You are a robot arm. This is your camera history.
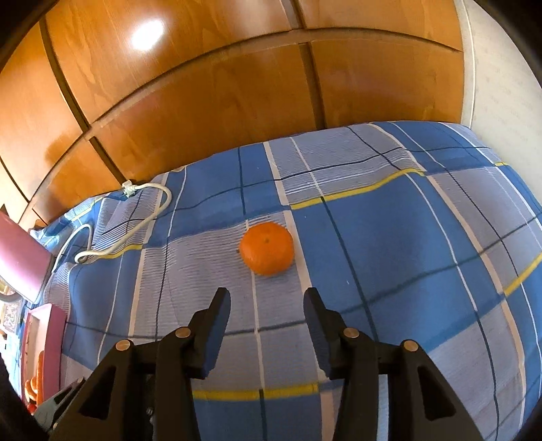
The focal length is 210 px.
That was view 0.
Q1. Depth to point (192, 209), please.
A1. 23.7 centimetres

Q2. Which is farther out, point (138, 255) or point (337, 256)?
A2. point (138, 255)

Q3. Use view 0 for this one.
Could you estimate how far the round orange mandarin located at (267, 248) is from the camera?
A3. 14.5 centimetres

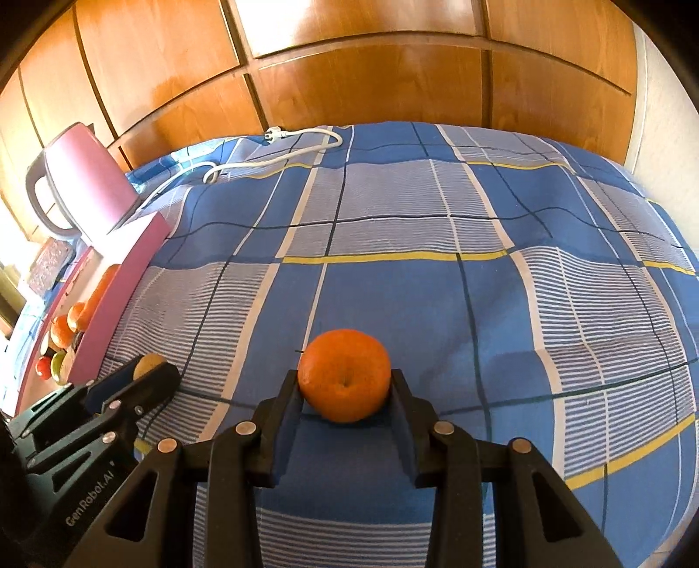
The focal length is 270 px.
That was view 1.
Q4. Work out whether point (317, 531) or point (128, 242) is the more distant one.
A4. point (128, 242)

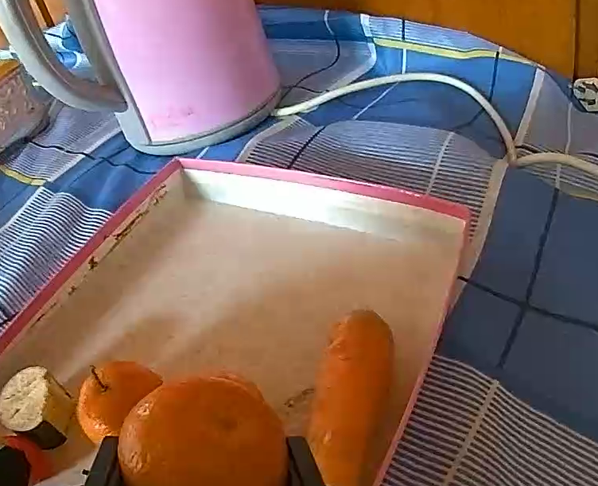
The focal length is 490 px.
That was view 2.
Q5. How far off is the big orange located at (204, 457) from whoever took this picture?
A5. 9.1 centimetres

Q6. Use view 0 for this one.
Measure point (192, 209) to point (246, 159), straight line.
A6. 9.9 centimetres

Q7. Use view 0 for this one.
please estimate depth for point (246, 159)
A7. 26.8 centimetres

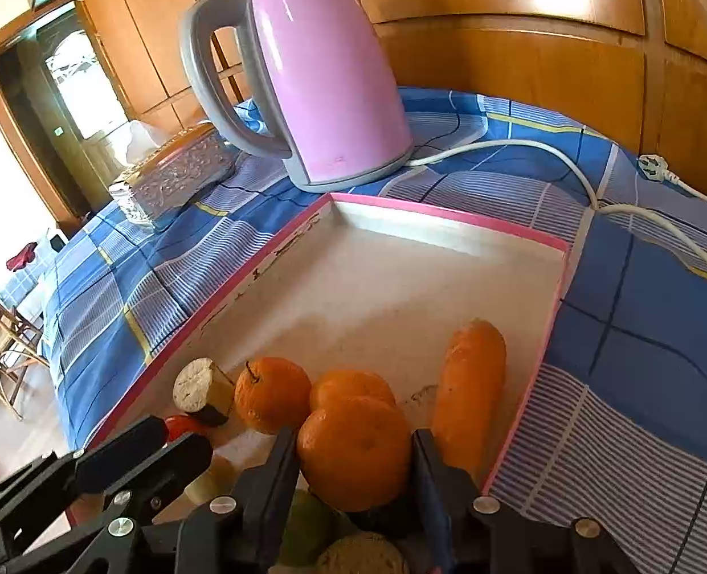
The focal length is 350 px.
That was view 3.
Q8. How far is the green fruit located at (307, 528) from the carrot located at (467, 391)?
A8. 8.2 centimetres

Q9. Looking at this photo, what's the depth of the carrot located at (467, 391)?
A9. 12.8 centimetres

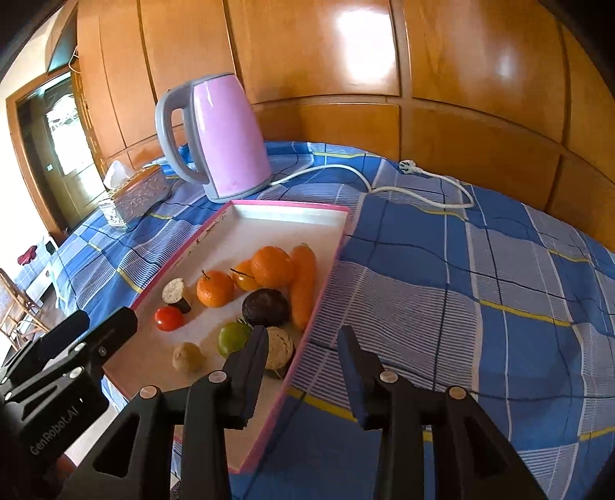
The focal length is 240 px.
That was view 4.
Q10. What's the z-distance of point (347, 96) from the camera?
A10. 39.5 centimetres

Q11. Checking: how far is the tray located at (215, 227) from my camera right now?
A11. 32.7 centimetres

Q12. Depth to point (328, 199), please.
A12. 35.6 centimetres

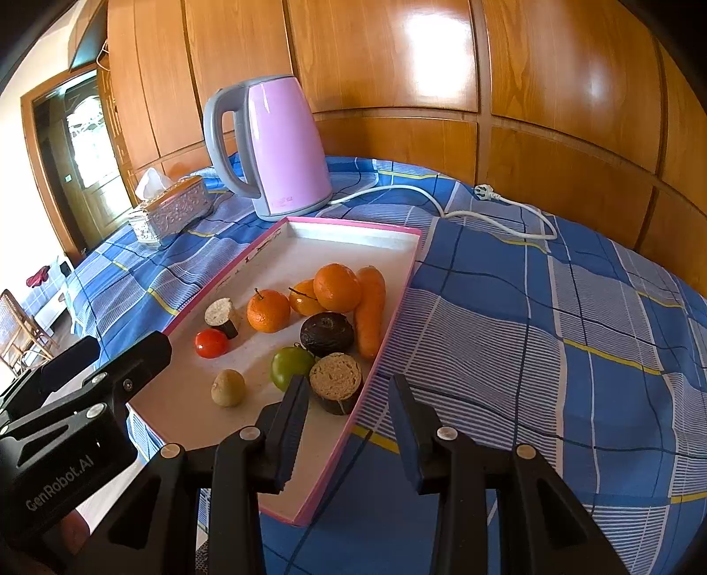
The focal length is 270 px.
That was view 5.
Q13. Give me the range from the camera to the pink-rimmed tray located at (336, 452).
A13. 13.1 centimetres

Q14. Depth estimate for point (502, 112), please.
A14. 32.2 centimetres

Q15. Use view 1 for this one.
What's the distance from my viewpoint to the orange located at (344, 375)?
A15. 10.1 centimetres

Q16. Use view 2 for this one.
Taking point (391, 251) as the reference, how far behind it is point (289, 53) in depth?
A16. 23.2 centimetres

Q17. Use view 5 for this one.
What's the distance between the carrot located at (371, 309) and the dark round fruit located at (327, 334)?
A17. 4.0 centimetres

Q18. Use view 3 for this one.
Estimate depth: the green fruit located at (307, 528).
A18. 10.6 centimetres

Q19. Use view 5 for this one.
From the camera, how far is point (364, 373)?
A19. 19.6 centimetres

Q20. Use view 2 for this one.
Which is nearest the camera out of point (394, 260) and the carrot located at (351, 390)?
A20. the carrot located at (351, 390)

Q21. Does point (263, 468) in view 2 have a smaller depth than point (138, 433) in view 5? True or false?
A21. true

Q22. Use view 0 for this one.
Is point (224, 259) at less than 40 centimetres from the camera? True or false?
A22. true

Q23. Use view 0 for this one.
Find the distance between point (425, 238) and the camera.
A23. 13.2 centimetres

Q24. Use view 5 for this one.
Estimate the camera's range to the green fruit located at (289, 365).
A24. 17.9 centimetres

